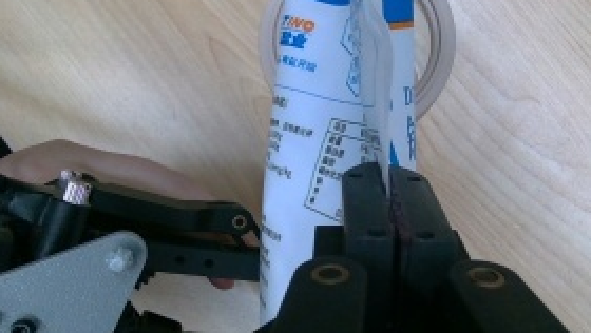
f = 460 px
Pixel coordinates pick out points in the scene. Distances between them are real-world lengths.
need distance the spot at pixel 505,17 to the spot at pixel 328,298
0.258 metres

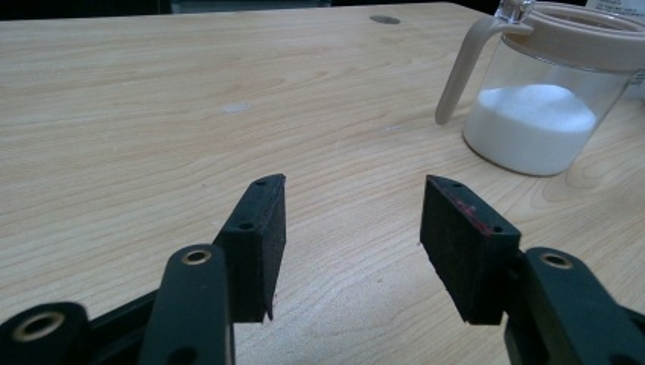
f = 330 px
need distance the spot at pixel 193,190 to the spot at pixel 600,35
0.231 metres

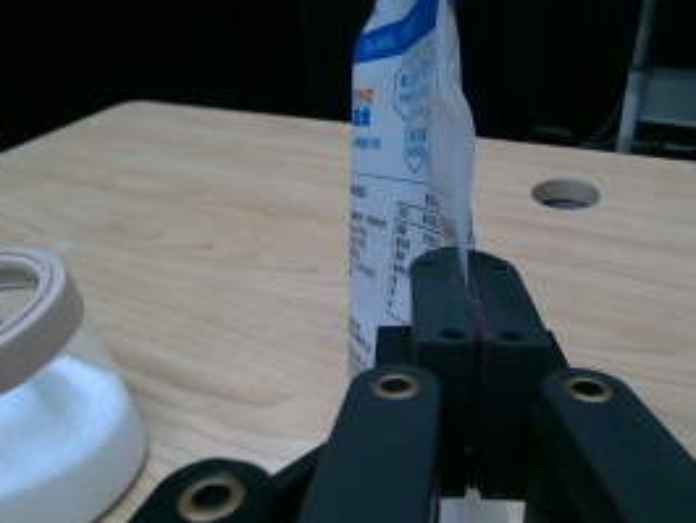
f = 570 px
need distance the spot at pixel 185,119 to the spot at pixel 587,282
0.483 metres

